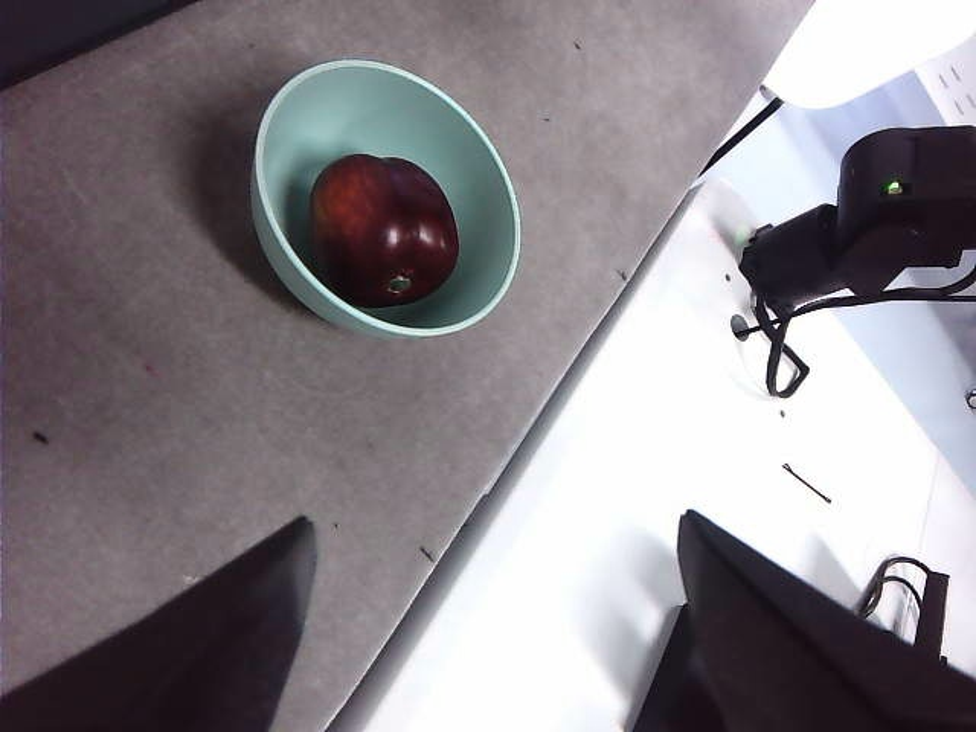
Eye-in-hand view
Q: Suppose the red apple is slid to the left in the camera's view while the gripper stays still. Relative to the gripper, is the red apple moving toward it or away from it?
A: Away from it
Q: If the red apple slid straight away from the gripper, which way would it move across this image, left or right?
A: Left
